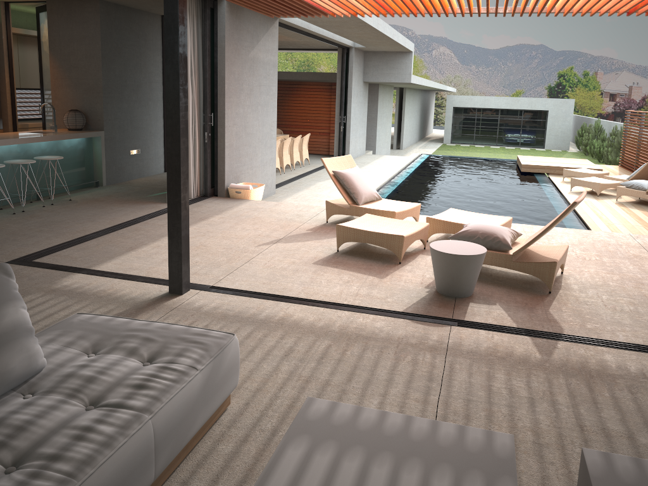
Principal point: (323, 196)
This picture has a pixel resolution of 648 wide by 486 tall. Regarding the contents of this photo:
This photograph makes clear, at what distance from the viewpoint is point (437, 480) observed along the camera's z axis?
6.66 feet

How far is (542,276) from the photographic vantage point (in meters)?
4.84

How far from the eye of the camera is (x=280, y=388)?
3.11 metres

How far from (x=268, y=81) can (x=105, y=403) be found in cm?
833

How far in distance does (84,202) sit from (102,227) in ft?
5.15

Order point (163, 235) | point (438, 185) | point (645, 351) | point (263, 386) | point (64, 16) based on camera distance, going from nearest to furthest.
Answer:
point (263, 386)
point (645, 351)
point (163, 235)
point (64, 16)
point (438, 185)

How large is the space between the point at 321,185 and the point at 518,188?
4.45 meters

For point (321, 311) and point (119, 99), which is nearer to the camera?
point (321, 311)

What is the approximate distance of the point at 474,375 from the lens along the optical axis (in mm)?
3324

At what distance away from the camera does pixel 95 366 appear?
245 centimetres

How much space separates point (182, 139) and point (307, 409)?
2479 mm

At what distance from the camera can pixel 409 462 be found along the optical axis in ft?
6.99

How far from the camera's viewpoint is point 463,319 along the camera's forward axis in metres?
4.21

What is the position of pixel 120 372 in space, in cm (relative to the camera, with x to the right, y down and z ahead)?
(-88, 76, 242)

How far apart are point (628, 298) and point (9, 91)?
31.8 ft

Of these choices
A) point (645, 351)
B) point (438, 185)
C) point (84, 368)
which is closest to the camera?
point (84, 368)

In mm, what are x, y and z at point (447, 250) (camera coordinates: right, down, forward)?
(1021, 450, 4641)

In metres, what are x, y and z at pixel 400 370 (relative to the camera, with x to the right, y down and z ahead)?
(0.46, 1.05, 3.35)

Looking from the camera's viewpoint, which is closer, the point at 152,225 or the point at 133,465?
the point at 133,465

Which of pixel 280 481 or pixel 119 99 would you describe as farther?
pixel 119 99

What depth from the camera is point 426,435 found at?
2299 millimetres

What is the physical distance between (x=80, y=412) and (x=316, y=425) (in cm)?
93

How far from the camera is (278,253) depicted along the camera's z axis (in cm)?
577
